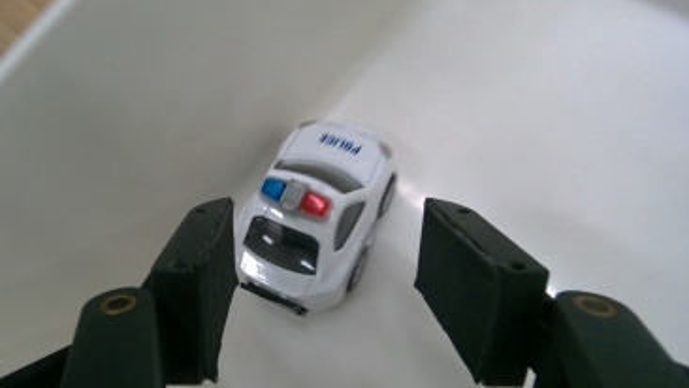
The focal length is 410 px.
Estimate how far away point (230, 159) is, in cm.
14.2
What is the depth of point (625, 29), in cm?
14.3
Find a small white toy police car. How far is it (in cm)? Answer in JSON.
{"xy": [305, 221], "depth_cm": 12.2}
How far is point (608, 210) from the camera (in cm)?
13.0
